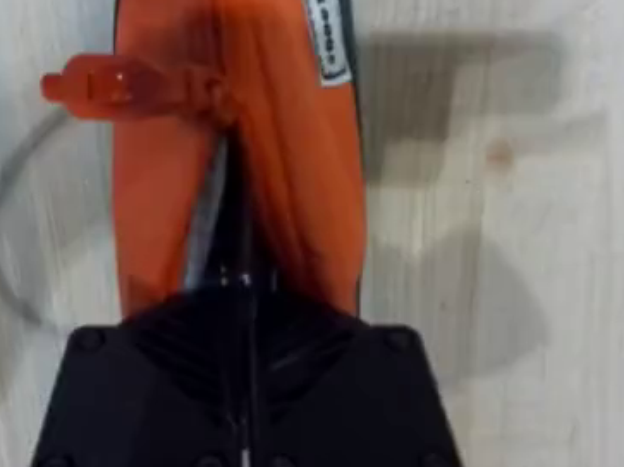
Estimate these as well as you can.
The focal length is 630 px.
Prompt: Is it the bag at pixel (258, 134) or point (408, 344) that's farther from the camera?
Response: the bag at pixel (258, 134)

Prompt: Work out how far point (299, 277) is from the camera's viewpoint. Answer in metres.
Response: Close to 0.194m.

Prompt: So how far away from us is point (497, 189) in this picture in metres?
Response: Approximately 0.271m.

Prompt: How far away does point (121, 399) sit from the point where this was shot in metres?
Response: Point (121, 399) sits about 0.138m away.

